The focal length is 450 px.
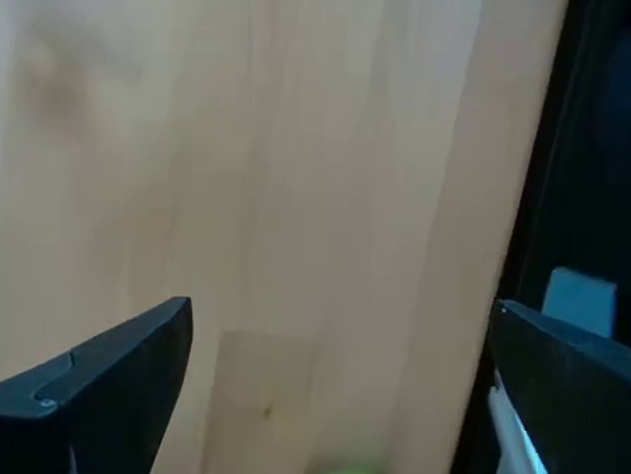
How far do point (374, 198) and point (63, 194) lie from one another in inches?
5.45

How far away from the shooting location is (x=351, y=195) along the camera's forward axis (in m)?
0.218

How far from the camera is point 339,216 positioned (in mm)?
218

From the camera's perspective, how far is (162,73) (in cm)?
18.0

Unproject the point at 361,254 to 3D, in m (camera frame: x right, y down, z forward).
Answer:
(0.022, 0.009, 0.226)

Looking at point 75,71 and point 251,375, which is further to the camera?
point 251,375

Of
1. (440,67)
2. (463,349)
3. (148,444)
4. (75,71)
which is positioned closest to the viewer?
(148,444)

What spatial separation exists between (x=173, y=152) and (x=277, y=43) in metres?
0.064

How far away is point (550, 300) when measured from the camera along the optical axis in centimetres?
26.7

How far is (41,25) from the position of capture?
0.163 meters

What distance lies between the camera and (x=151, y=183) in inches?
7.37

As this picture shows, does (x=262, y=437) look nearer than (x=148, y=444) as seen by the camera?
No

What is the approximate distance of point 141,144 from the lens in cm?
18.3

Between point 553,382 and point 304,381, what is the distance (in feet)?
0.538

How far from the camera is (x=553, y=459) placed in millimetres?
82

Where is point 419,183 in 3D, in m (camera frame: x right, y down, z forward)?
(0.052, -0.027, 0.228)

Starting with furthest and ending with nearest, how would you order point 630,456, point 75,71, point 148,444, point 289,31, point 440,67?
point 440,67, point 289,31, point 75,71, point 148,444, point 630,456

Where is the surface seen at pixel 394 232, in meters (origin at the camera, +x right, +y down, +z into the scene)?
(0.039, -0.002, 0.229)

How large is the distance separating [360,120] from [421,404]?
16.1 centimetres

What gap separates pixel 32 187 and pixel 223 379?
0.121m

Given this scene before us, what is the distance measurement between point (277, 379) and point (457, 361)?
105 millimetres

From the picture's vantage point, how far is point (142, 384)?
8.3 centimetres

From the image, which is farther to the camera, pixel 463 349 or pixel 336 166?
pixel 463 349
